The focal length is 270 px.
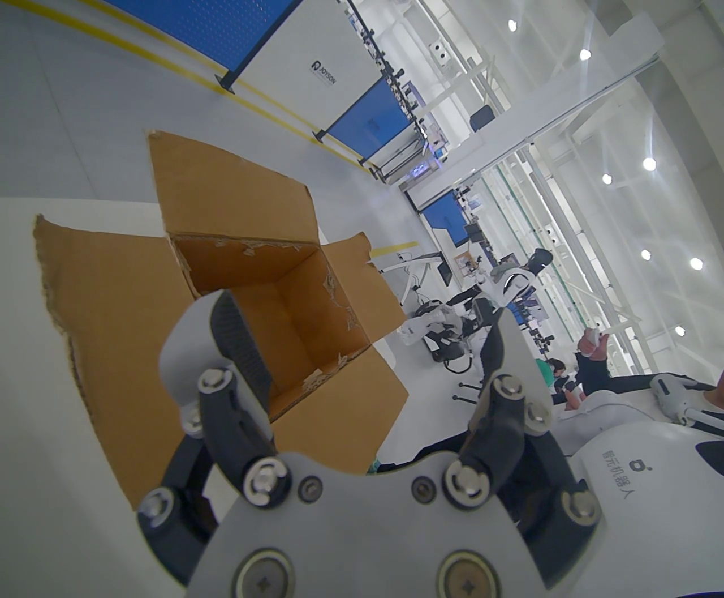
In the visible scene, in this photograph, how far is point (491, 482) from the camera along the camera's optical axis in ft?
0.21

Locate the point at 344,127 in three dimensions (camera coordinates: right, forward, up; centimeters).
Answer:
(-12.5, 350.3, 230.0)

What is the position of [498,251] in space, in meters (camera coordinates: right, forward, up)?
(3.422, 6.352, 1.207)

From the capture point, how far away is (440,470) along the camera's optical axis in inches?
2.54

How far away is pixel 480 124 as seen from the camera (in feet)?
19.22

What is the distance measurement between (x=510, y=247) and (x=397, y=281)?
15.538 feet

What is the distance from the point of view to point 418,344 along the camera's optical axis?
2939 mm

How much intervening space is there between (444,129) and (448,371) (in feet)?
18.88

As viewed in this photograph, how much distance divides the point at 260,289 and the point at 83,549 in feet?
1.43

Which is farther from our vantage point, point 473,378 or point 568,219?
point 568,219

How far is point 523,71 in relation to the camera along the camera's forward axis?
5380 mm

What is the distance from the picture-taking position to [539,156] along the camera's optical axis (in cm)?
580.5

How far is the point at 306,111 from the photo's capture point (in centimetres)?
298.3

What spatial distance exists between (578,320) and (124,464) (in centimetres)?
812.5

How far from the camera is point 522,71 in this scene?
5.39m

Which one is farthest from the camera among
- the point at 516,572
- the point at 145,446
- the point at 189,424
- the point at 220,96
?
the point at 220,96

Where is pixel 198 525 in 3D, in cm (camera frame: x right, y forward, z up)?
(-4.2, 6.9, -6.0)

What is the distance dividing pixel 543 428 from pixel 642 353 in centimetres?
861.2

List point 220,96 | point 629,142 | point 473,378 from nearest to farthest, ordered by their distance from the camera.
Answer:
point 220,96
point 473,378
point 629,142

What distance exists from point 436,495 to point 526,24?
27.198 ft

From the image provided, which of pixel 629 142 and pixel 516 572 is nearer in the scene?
pixel 516 572

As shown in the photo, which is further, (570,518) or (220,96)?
(220,96)

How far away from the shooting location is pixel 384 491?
6.1cm
